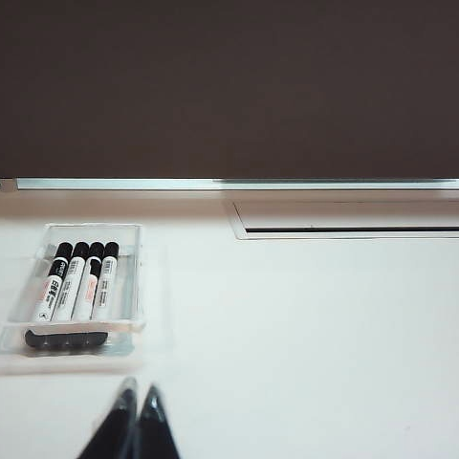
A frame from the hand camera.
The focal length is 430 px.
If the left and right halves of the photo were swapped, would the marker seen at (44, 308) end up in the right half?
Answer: yes
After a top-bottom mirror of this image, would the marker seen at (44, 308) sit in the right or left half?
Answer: left
